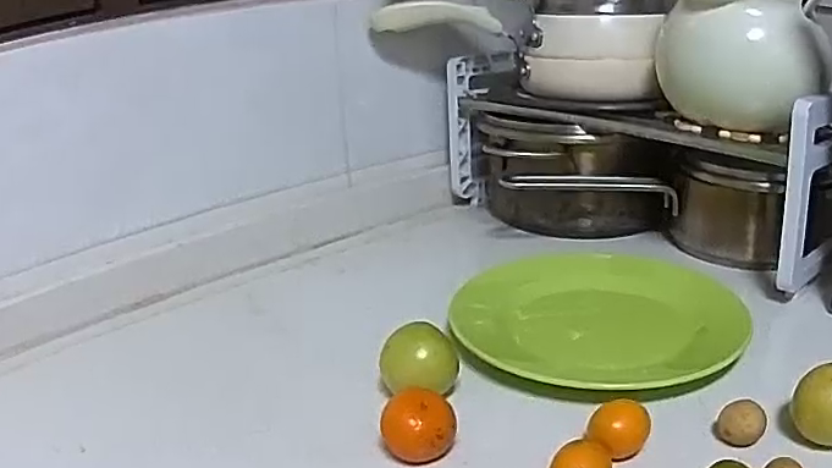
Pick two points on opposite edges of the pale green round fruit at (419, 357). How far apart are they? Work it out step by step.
Physical size ≈ 4.7 cm
Opposite edges: (380, 356), (457, 358)
Apparent size = √((457 - 380)² + (358 - 356)²) = 77 px
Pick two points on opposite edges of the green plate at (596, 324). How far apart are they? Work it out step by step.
Physical size ≈ 21.8 cm
Opposite edges: (450, 322), (750, 322)
Apparent size = 750 - 450 = 300 px
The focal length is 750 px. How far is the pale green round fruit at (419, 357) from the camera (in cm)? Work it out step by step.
Distance from the camera = focal length × physical size / apparent size = 750 × 4.7 / 77 = 45.8 cm
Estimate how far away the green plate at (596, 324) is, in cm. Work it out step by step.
Distance from the camera = focal length × physical size / apparent size = 750 × 21.8 / 300 = 54.5 cm
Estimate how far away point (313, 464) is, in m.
0.416
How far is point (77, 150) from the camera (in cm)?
55.6
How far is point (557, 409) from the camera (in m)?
0.457
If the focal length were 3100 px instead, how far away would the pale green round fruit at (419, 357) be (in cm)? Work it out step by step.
Distance from the camera = focal length × physical size / apparent size = 3100 × 4.7 / 77 = 189.2 cm
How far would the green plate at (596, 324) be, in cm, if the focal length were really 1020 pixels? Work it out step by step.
Distance from the camera = focal length × physical size / apparent size = 1020 × 21.8 / 300 = 74.1 cm
